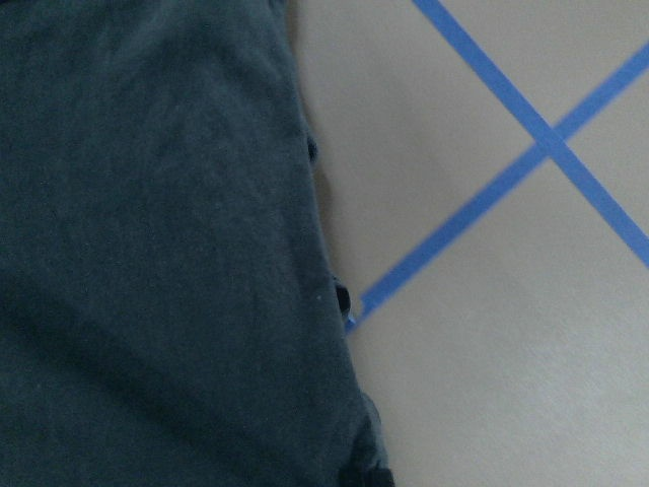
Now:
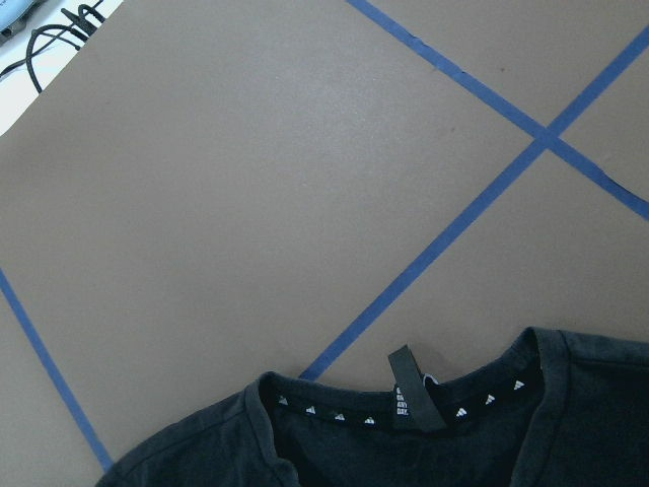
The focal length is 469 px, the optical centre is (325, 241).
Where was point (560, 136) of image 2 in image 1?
out of view
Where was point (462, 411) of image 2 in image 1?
out of view
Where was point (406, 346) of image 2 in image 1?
out of view
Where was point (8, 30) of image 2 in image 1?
out of view
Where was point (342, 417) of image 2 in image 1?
out of view
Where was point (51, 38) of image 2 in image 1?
out of view
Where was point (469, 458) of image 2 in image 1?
out of view
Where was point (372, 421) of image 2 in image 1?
out of view
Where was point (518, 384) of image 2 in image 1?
out of view
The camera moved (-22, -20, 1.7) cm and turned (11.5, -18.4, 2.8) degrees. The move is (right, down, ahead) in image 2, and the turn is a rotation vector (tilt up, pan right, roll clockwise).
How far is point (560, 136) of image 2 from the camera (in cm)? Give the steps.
Match in image 1: out of view, so can't triangulate
Depth ≈ 31.2 cm
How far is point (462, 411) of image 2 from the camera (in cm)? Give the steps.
Match in image 1: out of view, so can't triangulate
Depth ≈ 29.0 cm
